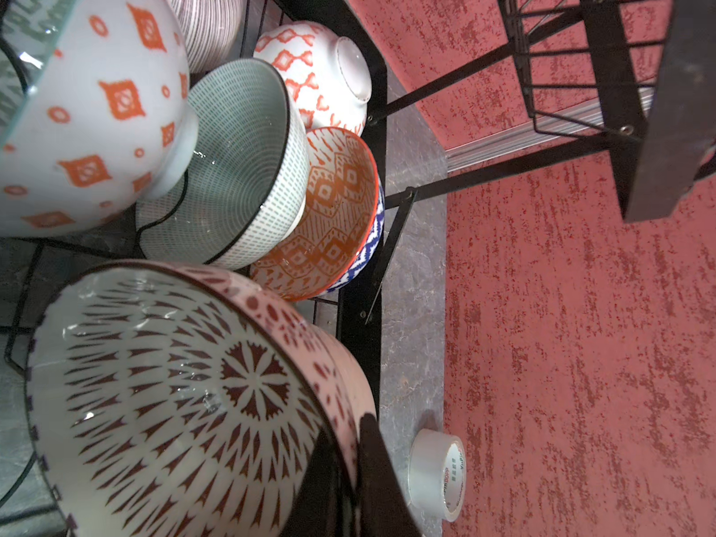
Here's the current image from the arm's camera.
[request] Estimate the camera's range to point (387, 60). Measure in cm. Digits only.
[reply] 50.9
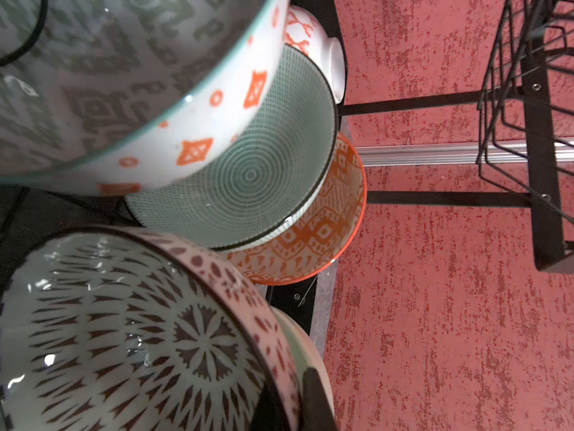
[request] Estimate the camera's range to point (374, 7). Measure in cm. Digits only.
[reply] 44.6
